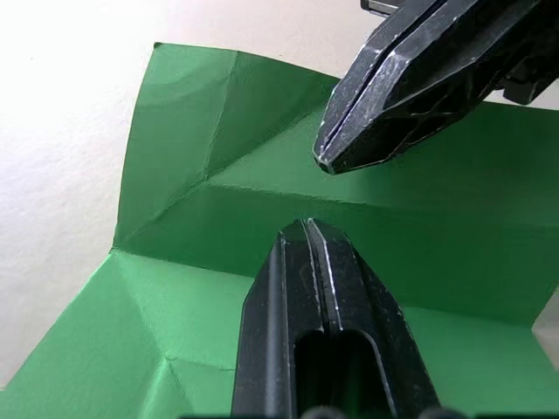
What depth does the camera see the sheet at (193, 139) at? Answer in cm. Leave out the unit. 11.3
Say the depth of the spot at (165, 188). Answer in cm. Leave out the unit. 11.2
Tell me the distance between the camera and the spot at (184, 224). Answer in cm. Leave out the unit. 11.2
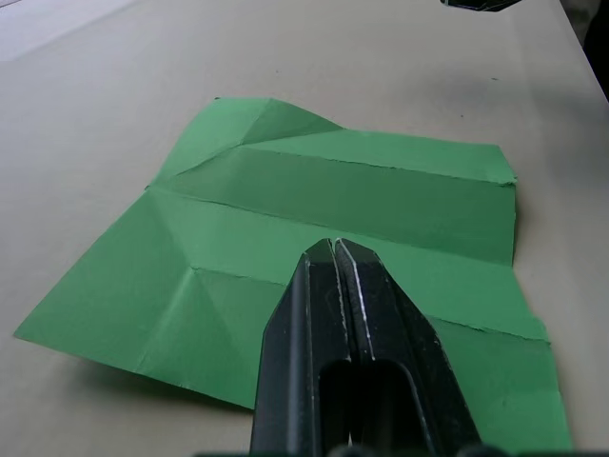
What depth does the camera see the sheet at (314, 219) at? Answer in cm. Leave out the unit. 13.8
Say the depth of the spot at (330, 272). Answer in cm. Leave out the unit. 7.2
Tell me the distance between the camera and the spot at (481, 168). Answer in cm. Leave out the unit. 15.5
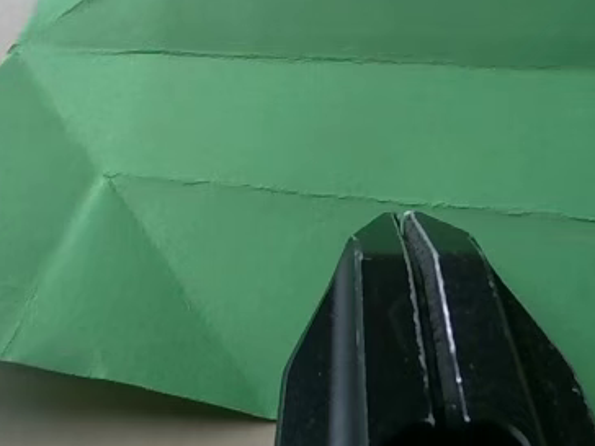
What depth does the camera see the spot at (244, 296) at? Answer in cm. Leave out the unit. 10.3
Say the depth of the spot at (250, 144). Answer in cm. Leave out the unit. 12.1
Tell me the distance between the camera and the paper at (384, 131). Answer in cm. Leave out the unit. 11.9
